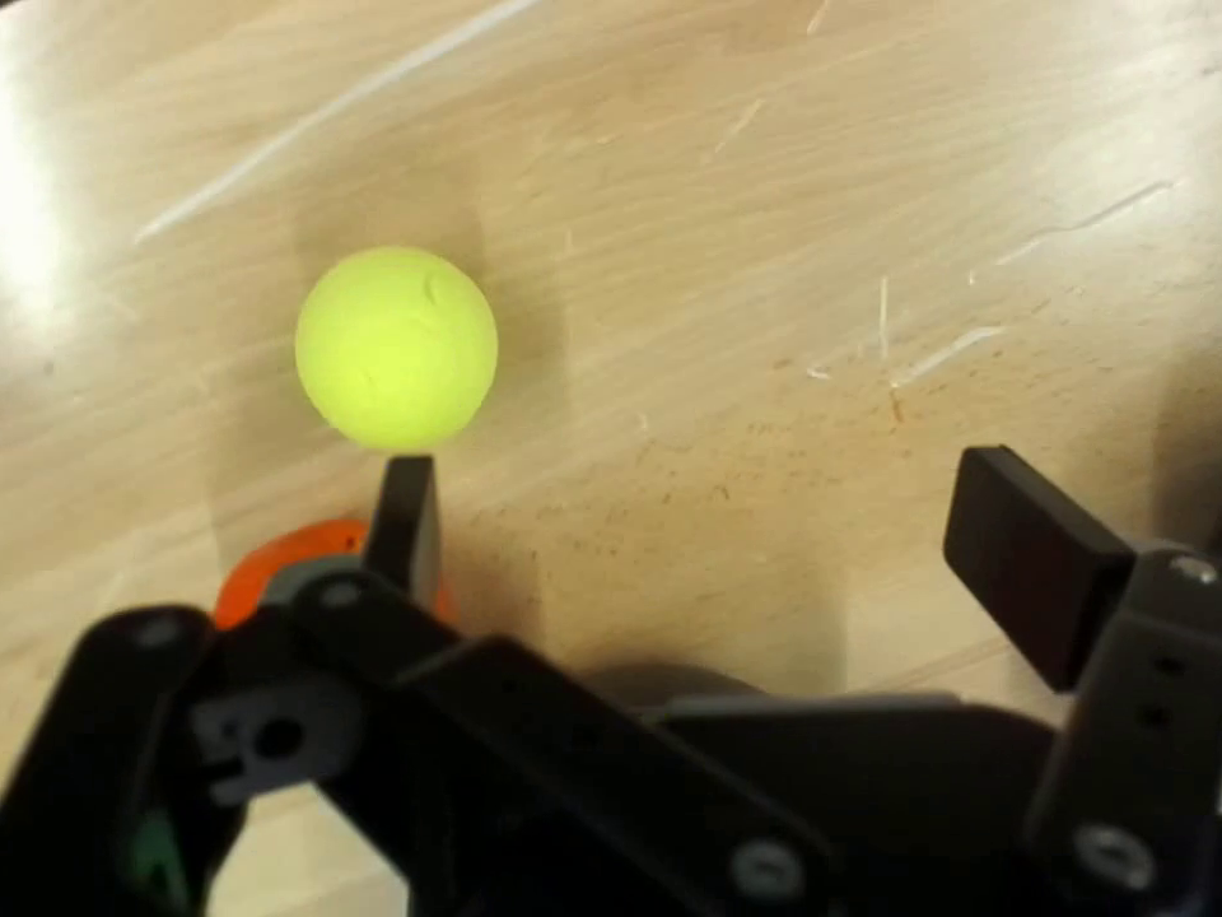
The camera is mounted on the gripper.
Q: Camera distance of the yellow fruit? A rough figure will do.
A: Measured from the camera, the yellow fruit is 25 centimeters away.
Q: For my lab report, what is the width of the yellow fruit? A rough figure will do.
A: The width of the yellow fruit is 6 centimeters.
